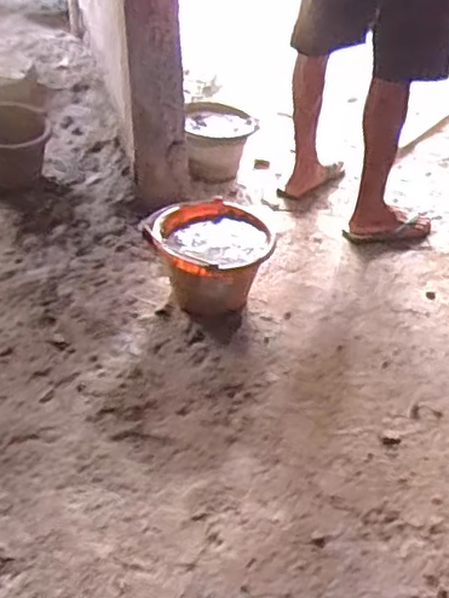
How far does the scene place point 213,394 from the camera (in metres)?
1.230

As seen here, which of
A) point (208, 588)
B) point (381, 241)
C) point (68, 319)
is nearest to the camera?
point (208, 588)

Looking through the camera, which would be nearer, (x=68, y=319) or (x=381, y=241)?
(x=68, y=319)

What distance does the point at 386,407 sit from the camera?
1213 millimetres

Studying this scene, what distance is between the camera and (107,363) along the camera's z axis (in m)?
1.313

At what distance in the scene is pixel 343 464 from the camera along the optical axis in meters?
1.121

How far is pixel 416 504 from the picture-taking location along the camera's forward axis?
3.487 ft

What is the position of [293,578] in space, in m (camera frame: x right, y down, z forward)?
(0.098, 0.389, 0.974)

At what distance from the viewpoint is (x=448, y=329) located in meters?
1.374

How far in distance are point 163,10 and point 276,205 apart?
53.4cm

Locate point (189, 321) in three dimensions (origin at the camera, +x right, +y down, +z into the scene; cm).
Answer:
(-6.7, 4.5, 139.1)

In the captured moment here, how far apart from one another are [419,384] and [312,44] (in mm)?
862

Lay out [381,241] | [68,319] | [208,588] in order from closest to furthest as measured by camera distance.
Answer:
[208,588], [68,319], [381,241]

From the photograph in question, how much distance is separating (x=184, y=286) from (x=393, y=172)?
2.905 feet

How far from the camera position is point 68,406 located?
1.227m

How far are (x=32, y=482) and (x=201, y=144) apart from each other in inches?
41.45

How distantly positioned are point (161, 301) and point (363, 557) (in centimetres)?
65.5

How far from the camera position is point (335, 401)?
122.3cm

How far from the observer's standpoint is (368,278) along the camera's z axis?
1520 millimetres

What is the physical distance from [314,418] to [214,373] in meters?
0.199

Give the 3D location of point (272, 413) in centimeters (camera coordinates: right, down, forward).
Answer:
(8.6, 19.8, 120.3)
